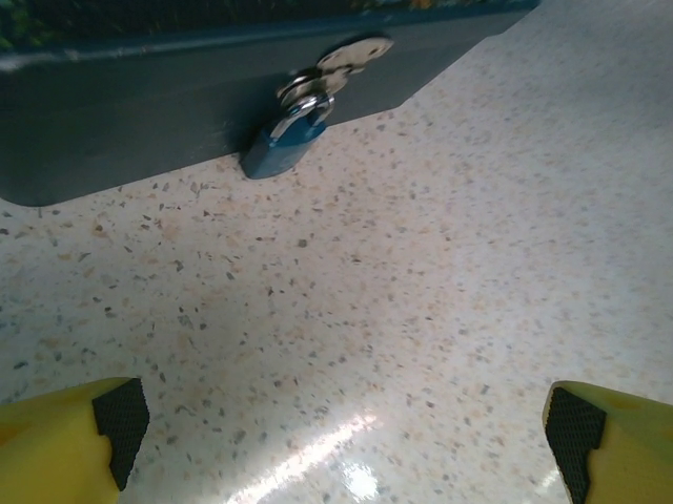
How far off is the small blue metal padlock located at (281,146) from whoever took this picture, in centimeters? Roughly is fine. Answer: 13 cm, roughly.
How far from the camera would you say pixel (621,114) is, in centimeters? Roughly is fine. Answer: Roughly 32 cm.
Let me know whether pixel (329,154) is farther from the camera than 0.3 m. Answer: no
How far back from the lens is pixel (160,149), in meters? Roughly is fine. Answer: Close to 0.11 m.
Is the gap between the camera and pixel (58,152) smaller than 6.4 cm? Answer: no
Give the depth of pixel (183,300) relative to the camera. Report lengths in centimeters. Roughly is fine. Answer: About 13 cm.
